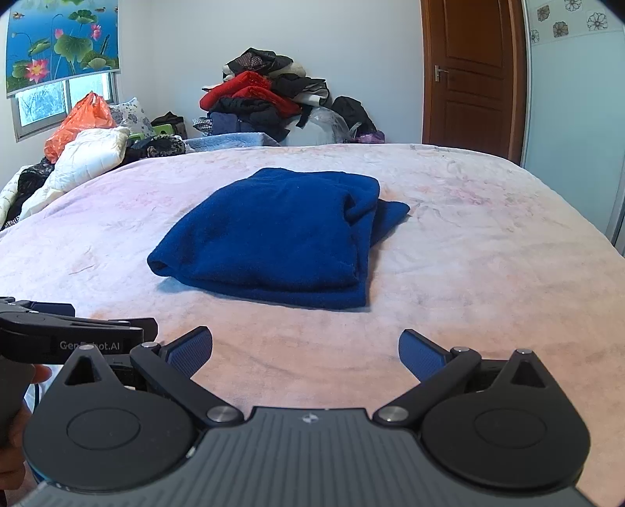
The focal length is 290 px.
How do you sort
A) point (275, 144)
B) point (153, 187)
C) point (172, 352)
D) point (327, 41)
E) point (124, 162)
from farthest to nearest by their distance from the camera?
point (327, 41) > point (275, 144) > point (124, 162) > point (153, 187) > point (172, 352)

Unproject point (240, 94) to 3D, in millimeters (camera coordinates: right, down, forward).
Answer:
(-467, -1081, 1630)

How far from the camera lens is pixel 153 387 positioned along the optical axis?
0.07 m

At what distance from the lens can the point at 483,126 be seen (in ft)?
6.24

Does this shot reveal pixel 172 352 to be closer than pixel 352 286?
Yes

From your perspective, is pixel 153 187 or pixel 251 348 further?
pixel 153 187

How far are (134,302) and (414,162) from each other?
575mm

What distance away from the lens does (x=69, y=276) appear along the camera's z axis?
28.8 cm

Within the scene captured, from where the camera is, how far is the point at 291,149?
737 millimetres

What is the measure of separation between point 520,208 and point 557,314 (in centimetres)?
25.3

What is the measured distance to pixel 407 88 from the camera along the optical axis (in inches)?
76.92

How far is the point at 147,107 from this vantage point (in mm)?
2366

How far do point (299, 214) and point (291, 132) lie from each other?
5.838 ft

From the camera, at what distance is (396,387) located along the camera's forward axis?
166 mm

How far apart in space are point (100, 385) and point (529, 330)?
10.49 inches

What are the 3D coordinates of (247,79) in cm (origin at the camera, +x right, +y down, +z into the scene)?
(-42.0, -117.7, 158.8)

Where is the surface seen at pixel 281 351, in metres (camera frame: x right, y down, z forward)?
(-0.022, 0.064, 0.198)

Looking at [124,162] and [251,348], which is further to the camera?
[124,162]

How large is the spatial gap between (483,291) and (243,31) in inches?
110.27

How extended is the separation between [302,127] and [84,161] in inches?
58.35

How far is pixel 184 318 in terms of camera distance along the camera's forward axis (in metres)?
0.23

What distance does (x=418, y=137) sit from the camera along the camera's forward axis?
2.14 meters

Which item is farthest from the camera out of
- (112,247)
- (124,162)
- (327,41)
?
(327,41)
